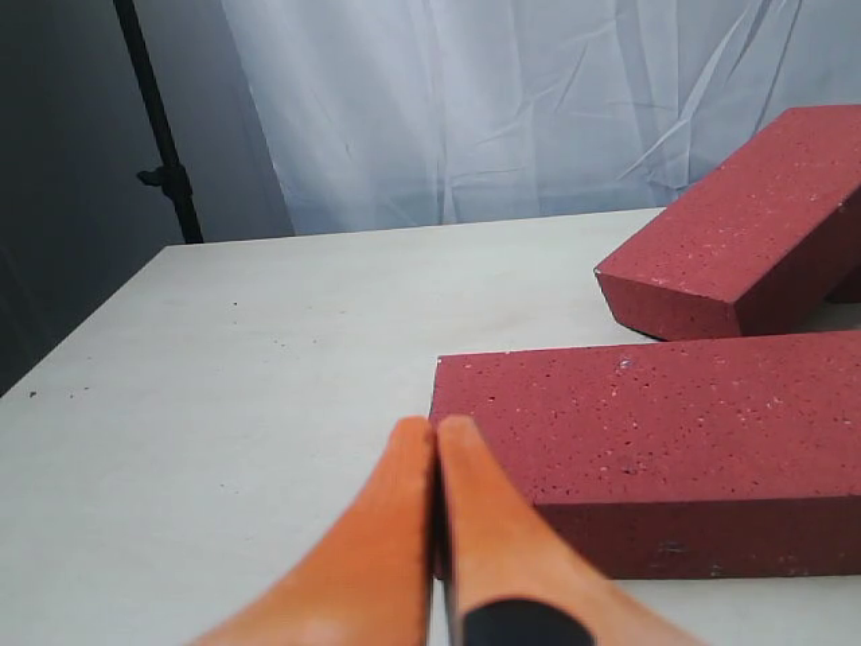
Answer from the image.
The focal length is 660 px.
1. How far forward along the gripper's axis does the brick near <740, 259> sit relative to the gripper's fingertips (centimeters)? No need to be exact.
29 centimetres
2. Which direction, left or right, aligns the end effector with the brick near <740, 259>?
Right
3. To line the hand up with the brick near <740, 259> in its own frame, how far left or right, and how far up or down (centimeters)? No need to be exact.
Right 19 centimetres; down 5 centimetres
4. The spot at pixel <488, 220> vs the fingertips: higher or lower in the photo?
Higher
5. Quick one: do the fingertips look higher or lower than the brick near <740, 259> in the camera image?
Lower
